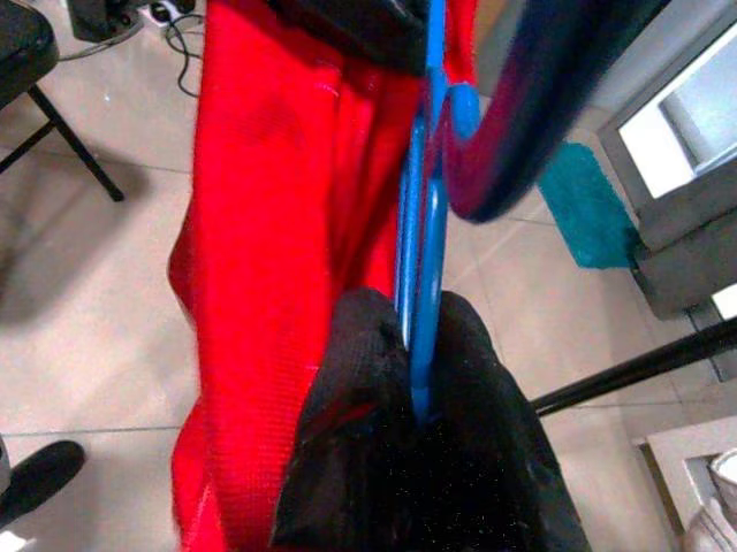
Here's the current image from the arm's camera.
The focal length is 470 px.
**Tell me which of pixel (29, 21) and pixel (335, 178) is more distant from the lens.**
pixel (29, 21)

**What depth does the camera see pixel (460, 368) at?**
2.7 inches

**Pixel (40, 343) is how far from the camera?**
28.2 inches

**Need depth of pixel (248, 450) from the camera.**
3.3 inches

